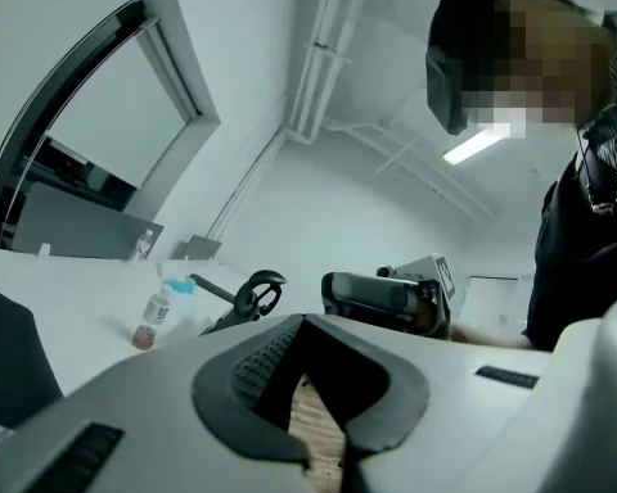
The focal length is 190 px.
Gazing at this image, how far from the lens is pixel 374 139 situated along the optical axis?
2558 millimetres

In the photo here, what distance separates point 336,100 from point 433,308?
2982mm

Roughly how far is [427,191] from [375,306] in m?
3.405

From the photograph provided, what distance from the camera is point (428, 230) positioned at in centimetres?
281.7

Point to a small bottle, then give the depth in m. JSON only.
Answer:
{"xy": [151, 319], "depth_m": 0.447}

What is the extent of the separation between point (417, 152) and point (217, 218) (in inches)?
109.98

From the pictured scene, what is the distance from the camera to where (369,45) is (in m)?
1.340

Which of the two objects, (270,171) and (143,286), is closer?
(143,286)

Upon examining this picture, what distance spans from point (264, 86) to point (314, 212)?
155.9 cm

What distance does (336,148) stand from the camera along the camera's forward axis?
8.428 feet

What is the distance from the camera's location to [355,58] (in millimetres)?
1551

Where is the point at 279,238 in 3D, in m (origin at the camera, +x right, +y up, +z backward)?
(-0.356, 0.100, -2.377)

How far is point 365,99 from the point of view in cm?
206.4

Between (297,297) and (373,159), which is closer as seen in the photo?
(297,297)

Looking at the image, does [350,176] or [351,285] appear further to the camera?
[350,176]

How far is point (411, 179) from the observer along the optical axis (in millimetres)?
2796

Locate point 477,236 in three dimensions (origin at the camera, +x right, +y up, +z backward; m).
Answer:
(2.985, 0.085, -2.852)

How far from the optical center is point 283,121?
2.155m
